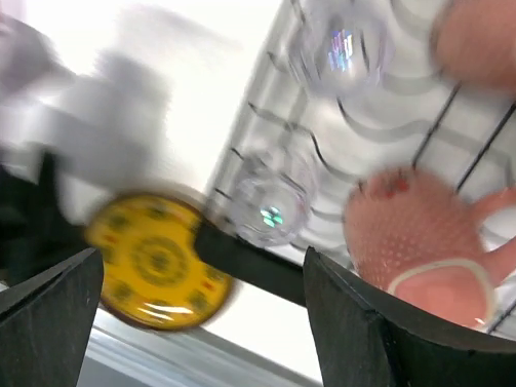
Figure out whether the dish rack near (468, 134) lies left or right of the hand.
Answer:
right
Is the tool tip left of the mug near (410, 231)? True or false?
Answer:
true
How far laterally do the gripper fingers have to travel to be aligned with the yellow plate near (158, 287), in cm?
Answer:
left: 5.1 centimeters
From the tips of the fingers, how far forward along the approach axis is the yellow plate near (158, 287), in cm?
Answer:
11.2 centimeters
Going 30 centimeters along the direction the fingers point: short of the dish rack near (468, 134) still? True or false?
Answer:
false
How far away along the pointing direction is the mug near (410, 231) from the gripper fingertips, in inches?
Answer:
2.0 inches
